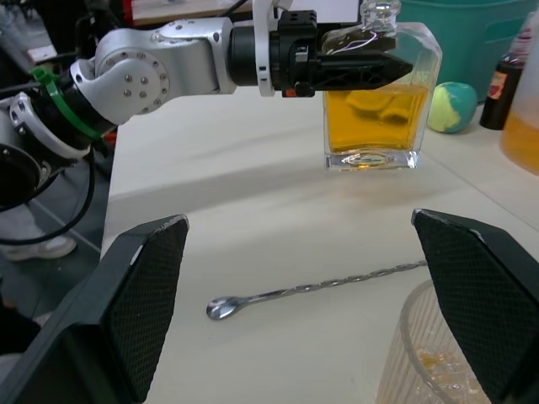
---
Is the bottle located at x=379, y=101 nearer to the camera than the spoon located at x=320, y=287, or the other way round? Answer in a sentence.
The spoon is the nearer one.
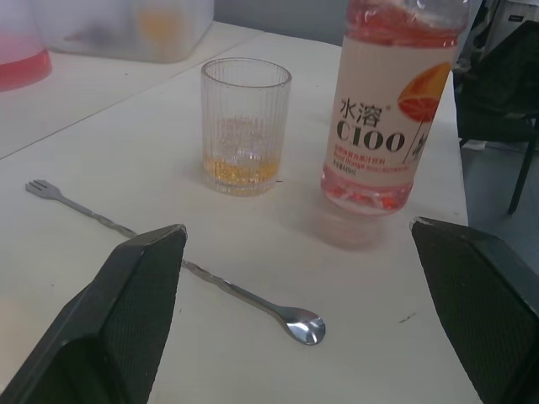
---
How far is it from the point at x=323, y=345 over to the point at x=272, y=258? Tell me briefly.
0.067 m or so.
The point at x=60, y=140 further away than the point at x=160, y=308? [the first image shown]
yes
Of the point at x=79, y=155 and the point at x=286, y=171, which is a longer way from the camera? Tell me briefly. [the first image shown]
the point at x=286, y=171
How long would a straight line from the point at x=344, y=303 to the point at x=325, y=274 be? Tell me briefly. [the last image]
Approximately 0.024 m.
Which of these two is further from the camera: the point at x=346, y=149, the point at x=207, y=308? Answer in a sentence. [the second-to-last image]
The point at x=346, y=149 is farther.
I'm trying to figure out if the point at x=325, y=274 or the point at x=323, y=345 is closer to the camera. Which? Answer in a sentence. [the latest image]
The point at x=323, y=345 is nearer.
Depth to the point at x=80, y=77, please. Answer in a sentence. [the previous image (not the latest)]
It's 0.257 m away.
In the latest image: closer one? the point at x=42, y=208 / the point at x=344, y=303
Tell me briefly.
Closer: the point at x=344, y=303
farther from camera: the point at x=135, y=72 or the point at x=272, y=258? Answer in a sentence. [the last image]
That's the point at x=135, y=72.
